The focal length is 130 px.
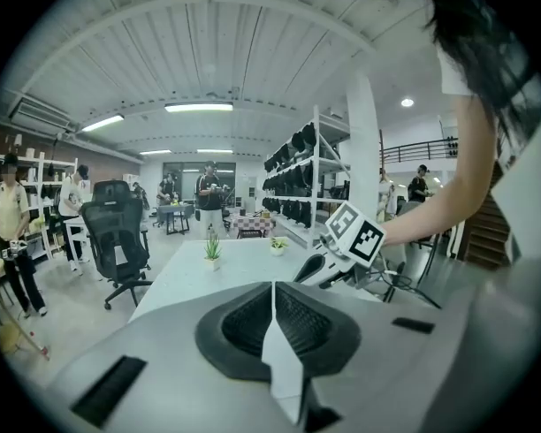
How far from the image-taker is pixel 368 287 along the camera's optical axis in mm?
773

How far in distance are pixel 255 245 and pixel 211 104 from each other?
2416mm

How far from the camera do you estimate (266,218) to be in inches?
88.13

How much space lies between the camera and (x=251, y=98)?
6.884 feet

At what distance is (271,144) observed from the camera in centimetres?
458.5

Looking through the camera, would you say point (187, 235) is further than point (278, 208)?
Yes

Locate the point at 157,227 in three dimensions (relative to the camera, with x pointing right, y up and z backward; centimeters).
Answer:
(-345.7, -34.4, -338.7)

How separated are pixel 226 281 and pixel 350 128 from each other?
1.834 meters

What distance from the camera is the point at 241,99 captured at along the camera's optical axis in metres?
2.093

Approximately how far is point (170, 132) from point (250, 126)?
2.467 metres

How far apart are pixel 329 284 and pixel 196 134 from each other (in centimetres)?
492.0

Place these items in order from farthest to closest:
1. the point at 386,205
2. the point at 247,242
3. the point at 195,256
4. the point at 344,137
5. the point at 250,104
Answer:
the point at 250,104 → the point at 344,137 → the point at 386,205 → the point at 247,242 → the point at 195,256

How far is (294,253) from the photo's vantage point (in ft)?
2.089

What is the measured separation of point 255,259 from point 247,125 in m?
3.818

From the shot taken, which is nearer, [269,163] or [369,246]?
[369,246]

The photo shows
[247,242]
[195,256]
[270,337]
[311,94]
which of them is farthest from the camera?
[311,94]

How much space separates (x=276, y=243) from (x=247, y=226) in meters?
1.619

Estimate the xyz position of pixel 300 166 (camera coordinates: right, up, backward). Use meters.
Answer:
(0.351, 0.594, -1.505)

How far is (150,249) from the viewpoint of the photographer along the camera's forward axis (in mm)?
2007

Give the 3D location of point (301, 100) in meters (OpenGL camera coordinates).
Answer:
(0.609, 2.274, -2.077)

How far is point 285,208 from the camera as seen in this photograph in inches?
72.50

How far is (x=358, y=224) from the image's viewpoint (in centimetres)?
16.7

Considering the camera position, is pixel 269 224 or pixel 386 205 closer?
pixel 386 205
